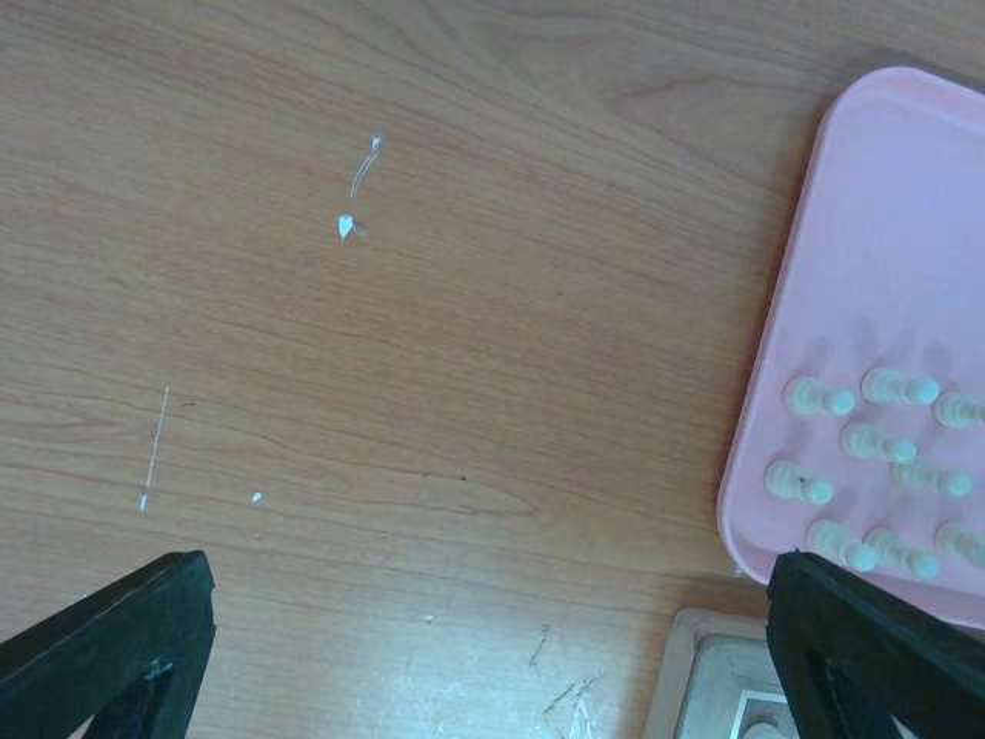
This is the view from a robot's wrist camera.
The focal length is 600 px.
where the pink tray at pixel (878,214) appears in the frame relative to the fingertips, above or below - above
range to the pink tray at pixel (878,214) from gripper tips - 25 cm
